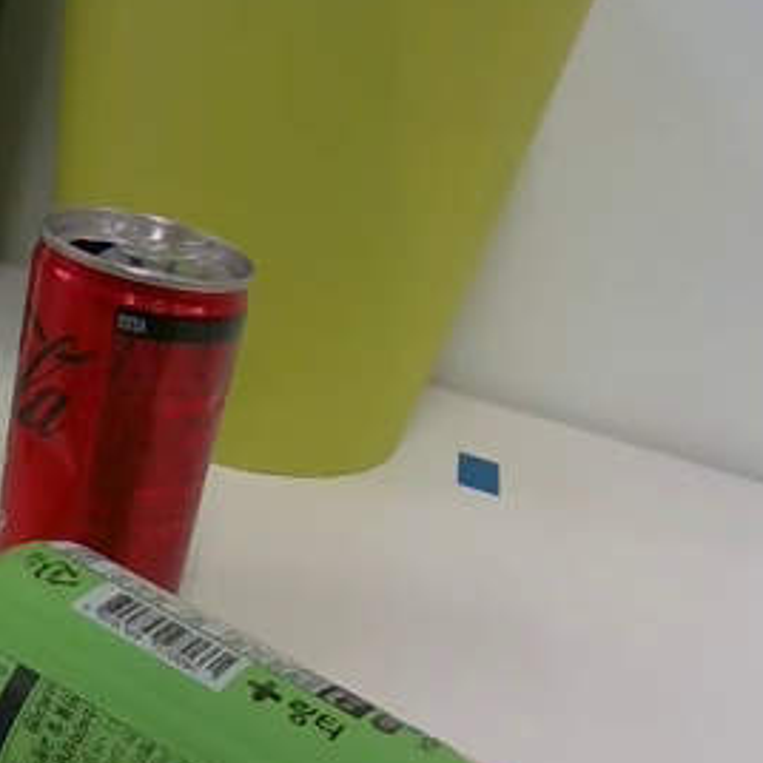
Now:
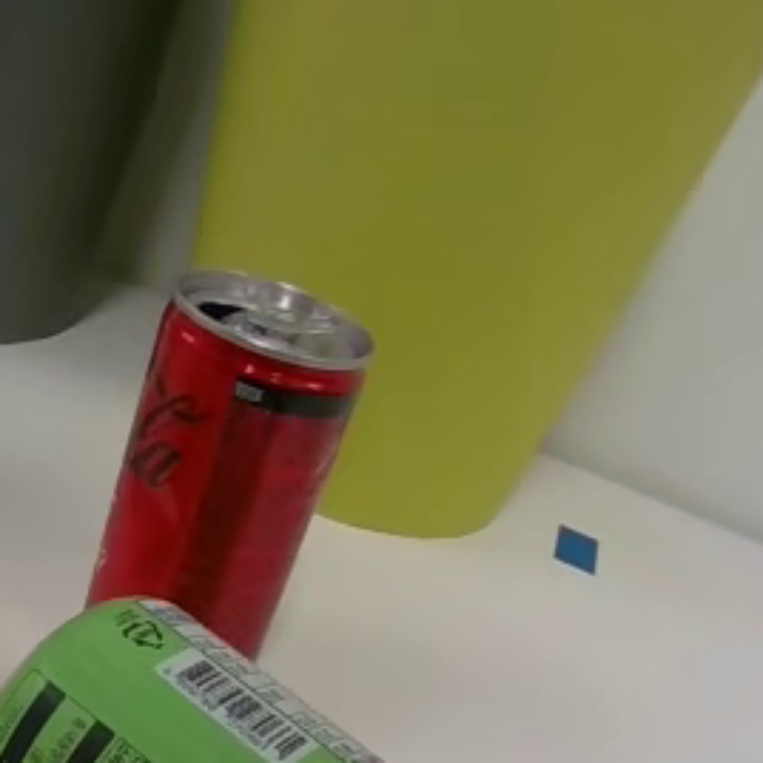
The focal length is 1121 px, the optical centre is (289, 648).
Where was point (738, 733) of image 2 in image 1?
[657, 629]
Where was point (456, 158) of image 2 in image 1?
[312, 80]
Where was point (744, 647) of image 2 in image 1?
[651, 549]
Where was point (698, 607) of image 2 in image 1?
[602, 516]
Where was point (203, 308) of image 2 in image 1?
[74, 244]
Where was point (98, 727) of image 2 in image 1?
[21, 671]
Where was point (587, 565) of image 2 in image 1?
[491, 487]
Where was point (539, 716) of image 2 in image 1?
[462, 633]
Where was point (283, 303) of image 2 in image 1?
[155, 235]
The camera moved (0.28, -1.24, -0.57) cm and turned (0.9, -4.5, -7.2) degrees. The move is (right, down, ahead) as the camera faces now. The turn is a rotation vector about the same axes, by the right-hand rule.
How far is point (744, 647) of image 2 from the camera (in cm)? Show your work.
In image 1: (651, 549)
Lens distortion: small
Corrected for the turn = (651, 549) rotated by (-0.9, 4.5, 7.2) degrees = (759, 617)
Shift in y = 617 - 647 = -30 px
Pixels from centre = 617 - 648 = -31 px
Depth = (focal length × move down - pixels from centre × move ahead) / shift = (1121 × (-1.24) - (-31) × (-0.57)) / (-30) = (-1390.04 - 17.67) / (-30) = -1407.71 / (-30) = 46.9 cm
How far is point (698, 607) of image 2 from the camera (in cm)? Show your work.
In image 1: (602, 516)
Lens distortion: small
Corrected for the turn = (602, 516) rotated by (-0.9, 4.5, 7.2) degrees = (712, 577)
Shift in y = 577 - 607 = -30 px
Pixels from centre = 577 - 648 = -71 px
Depth = (focal length × move down - pixels from centre × move ahead) / shift = (1121 × (-1.24) - (-71) × (-0.57)) / (-30) = (-1390.04 - 40.47) / (-30) = -1430.51 / (-30) = 47.7 cm
